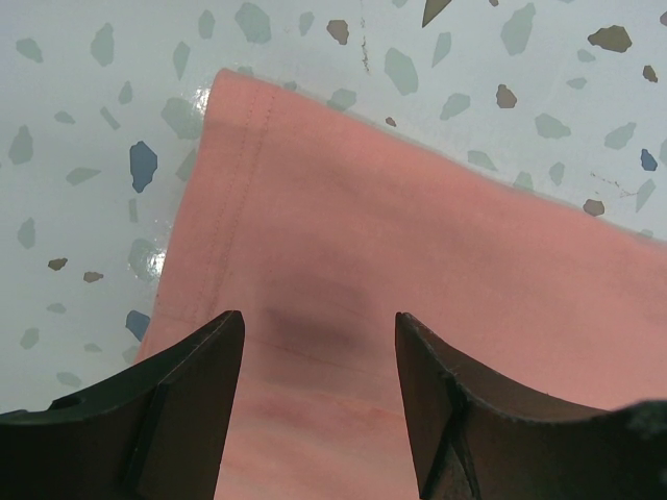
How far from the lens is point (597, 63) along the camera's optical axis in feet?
0.582

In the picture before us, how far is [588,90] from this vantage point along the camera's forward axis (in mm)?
179

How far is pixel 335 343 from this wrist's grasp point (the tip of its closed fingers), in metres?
0.047

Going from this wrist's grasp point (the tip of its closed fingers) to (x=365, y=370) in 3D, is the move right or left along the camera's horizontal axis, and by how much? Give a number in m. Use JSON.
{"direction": "right", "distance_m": 0.020}

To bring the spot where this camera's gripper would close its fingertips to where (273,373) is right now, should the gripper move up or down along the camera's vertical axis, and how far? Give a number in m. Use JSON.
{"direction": "down", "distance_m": 0.033}

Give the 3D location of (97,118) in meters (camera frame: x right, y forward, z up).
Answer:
(-0.106, 0.175, 0.059)

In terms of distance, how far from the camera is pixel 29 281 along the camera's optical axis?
0.184 meters

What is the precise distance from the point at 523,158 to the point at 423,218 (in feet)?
0.172

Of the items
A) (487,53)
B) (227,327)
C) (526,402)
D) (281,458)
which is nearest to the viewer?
(526,402)

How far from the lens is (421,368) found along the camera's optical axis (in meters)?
0.104

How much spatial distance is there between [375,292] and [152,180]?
0.112 m

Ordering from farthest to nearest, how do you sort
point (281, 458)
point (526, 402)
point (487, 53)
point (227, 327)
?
point (281, 458), point (487, 53), point (227, 327), point (526, 402)

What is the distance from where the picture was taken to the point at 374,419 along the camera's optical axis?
0.648 feet

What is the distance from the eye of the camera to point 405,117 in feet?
0.586

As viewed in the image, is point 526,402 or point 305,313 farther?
point 305,313

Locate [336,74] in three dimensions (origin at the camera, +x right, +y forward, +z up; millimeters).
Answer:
(-2, 175, 77)

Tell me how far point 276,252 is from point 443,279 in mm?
78

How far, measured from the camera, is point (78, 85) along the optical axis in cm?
17.3

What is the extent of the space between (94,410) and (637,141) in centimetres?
22.4

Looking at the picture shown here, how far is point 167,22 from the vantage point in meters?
0.170

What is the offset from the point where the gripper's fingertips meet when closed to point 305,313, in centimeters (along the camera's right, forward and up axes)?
(-0.8, 4.1, -0.3)

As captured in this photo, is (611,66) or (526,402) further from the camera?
(611,66)

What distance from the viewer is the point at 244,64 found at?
175 mm

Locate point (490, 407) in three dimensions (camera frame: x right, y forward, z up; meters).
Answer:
(0.024, 0.064, -0.025)

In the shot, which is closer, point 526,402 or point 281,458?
point 526,402

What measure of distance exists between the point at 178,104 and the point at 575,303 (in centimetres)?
20.4

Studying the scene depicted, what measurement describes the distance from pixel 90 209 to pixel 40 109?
0.153ft
